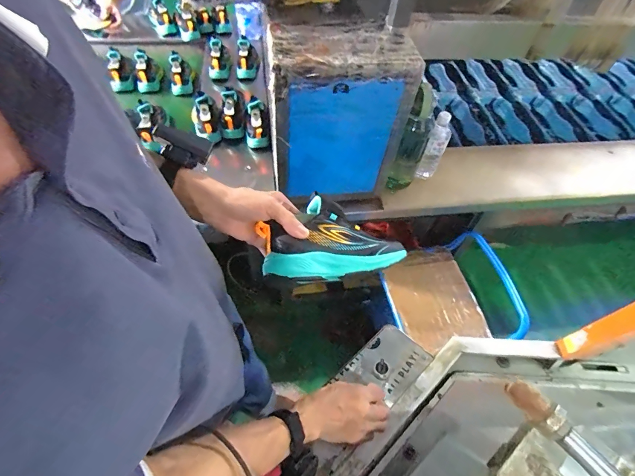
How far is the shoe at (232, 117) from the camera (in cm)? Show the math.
Edge pixels: (231, 88), (233, 140)
Real span across the view: about 16.7 cm
Span in pixels = sqrt((233 - 231)^2 + (140 - 88)^2) = 52 px
Focal length: about 340 px
Depth = focal length * real span / span in pixels = 340 * 16.7 / 52 = 109.2 cm
